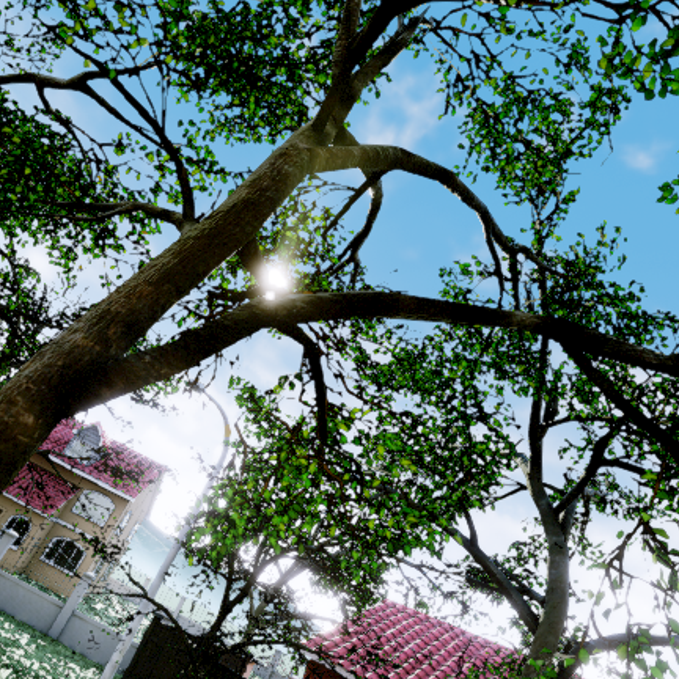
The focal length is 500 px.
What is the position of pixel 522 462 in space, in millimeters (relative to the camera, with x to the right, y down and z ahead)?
(4658, 3193, 13610)

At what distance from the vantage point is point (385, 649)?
62.6ft

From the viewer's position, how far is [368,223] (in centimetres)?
1071

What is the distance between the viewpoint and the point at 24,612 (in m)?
18.6

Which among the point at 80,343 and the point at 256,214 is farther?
the point at 256,214

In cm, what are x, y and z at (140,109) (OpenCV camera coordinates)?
(-239, -275, 578)

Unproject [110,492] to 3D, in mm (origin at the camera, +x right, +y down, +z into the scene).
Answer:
(-14479, 9606, 30238)

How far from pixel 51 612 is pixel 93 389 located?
20937 millimetres

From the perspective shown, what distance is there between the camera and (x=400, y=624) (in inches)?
840

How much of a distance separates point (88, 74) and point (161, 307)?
8.02 meters

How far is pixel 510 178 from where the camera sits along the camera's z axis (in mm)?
12695

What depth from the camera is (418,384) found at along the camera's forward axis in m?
14.2

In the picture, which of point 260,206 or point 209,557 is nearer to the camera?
point 260,206

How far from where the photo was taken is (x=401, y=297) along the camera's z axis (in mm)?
4253

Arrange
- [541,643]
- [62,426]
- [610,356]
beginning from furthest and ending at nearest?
[62,426] → [541,643] → [610,356]

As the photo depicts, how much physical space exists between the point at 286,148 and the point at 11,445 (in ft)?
11.6

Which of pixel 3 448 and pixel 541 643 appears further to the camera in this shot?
pixel 541 643

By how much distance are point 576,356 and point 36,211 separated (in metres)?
14.0

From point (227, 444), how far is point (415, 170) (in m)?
9.47

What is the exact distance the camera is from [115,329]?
358cm

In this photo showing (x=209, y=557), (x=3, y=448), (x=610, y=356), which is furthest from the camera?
(x=209, y=557)

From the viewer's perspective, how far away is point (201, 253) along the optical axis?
13.2ft

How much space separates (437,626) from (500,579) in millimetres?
13301
